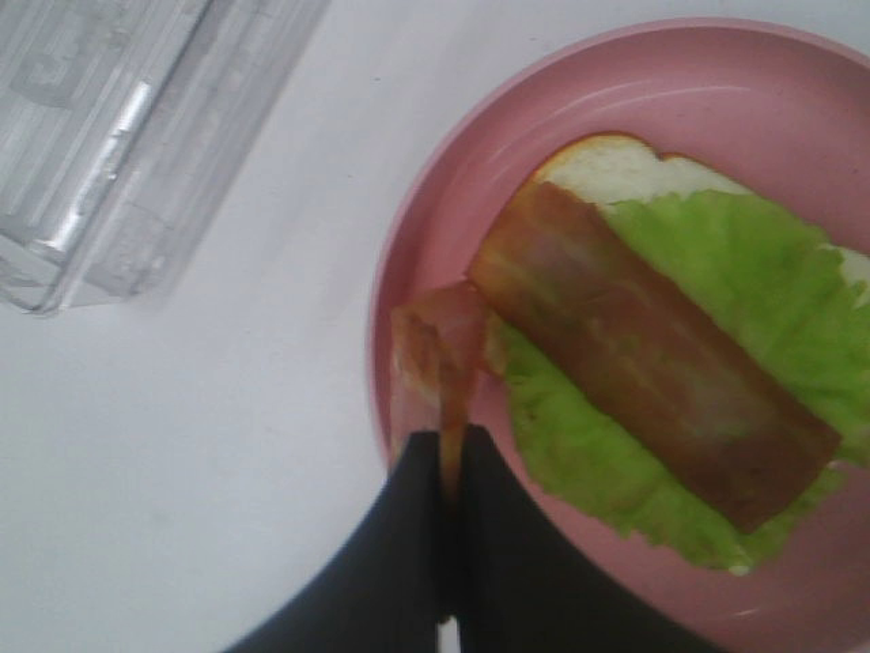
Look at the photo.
### need width of the bacon strip near (647, 357)
Measure in mm. Roughly is fine. Reply in plain English.
Looks like 44 mm.

### How long does the bacon strip near (647, 357) measure from end to end (mm)? Roughly is fine. Reply in plain English.
My estimate is 125 mm.

